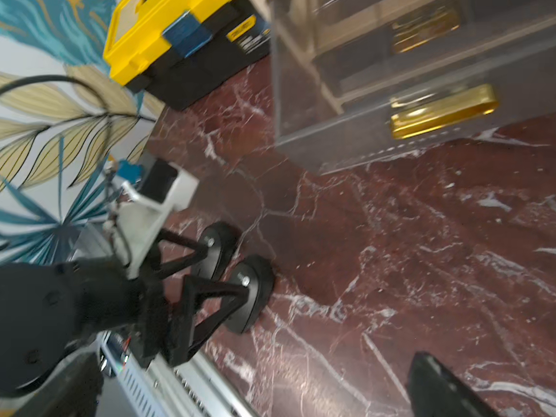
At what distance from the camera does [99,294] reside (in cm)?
24.5

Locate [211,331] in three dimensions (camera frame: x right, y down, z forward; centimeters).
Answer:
(-6.1, 10.1, 29.6)

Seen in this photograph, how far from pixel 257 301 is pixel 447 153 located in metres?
0.270

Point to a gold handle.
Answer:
(442, 114)

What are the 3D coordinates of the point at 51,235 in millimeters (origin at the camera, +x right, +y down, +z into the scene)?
(-524, 57, 718)

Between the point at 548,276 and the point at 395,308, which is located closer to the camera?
the point at 548,276

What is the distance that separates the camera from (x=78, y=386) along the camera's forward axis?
8.3 centimetres

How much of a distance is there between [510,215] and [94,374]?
35.3cm

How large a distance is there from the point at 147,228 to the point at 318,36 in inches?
8.44

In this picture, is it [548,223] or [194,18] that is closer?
[548,223]

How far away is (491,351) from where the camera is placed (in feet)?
0.995

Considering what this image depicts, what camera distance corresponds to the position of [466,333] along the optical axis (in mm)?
316

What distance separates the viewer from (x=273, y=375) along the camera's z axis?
0.403 meters

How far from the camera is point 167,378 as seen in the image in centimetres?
48.4

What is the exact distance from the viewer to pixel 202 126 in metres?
0.626

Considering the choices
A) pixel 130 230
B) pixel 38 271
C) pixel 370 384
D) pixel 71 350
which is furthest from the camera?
pixel 370 384

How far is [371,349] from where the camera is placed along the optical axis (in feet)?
1.158

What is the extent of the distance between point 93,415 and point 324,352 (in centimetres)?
31.5
